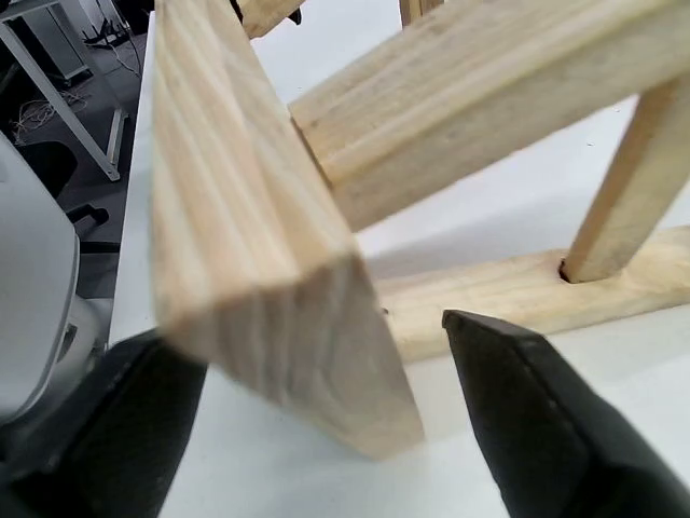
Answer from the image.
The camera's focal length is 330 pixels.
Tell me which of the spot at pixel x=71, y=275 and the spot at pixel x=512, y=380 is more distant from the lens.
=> The spot at pixel x=71, y=275
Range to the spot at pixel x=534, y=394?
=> Roughly 6.1 cm
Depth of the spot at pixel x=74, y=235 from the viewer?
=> Roughly 22.1 cm
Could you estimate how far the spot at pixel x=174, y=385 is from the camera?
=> Roughly 7.5 cm
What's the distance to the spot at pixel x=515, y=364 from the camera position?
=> Roughly 6.5 cm
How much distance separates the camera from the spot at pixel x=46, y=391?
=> Roughly 19.8 cm
